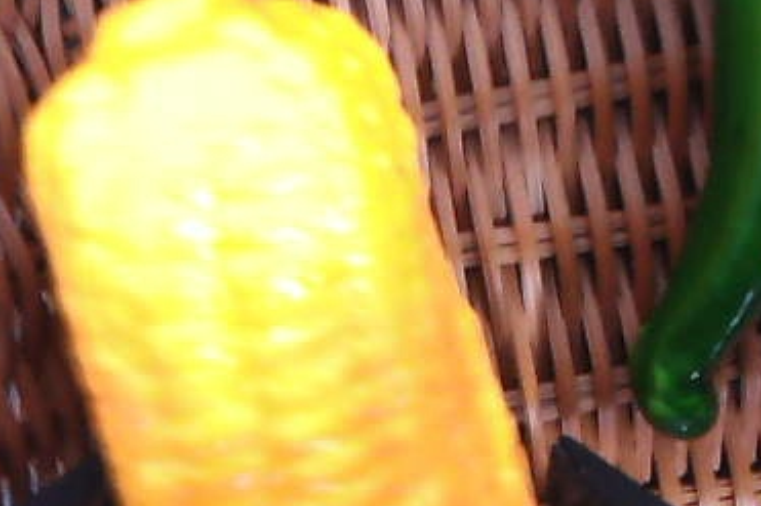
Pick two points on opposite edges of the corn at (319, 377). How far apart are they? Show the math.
True size ~ 4.5 cm
Edge pixels: (100, 443), (481, 329)
Size in pixels = sqrt((481 - 100)**2 + (443 - 329)**2) = 398 px
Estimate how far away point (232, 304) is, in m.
0.094
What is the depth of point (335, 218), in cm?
9.5
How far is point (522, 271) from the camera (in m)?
0.141
